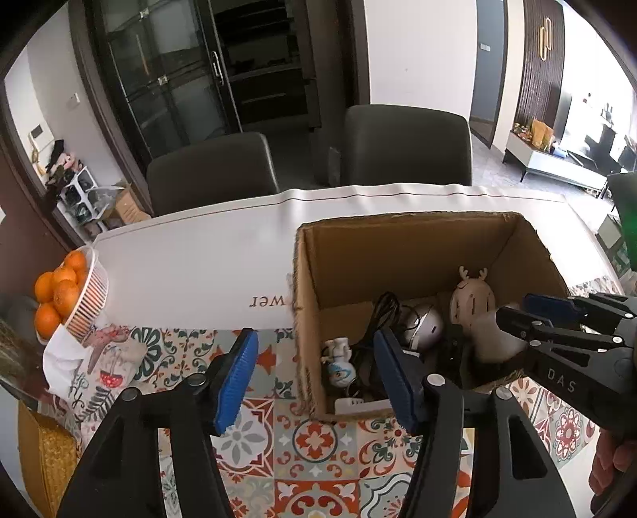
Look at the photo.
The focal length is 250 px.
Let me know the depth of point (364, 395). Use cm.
23.5 centimeters.
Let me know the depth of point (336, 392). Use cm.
24.1 centimeters.
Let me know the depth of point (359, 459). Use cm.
20.5 centimeters.
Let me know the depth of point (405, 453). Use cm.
20.1 centimeters.
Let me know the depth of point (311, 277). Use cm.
24.5 centimeters.
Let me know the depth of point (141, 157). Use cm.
120.4 centimeters.
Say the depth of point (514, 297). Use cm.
20.9 centimeters.
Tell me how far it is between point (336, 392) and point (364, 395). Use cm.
3.0 centimeters.
